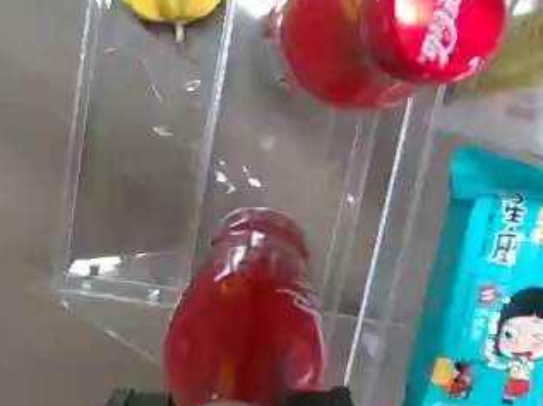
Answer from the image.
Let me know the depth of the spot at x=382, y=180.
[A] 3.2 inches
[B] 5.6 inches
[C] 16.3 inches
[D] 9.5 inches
C
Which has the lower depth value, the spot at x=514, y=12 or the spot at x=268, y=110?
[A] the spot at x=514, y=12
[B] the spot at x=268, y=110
A
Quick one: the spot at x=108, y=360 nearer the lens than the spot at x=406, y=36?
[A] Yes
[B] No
B
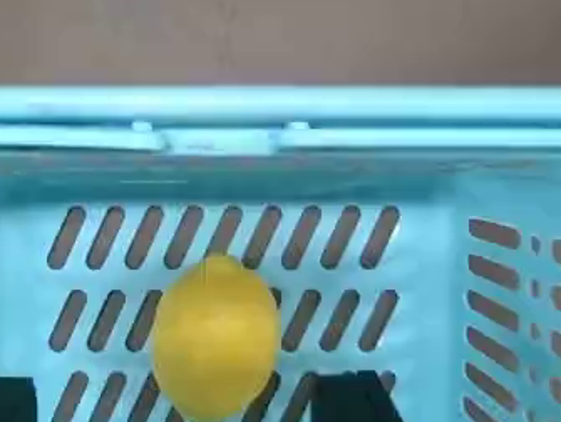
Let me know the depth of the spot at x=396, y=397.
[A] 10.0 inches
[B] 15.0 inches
B
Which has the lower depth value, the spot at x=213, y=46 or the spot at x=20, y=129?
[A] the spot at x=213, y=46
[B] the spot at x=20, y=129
B
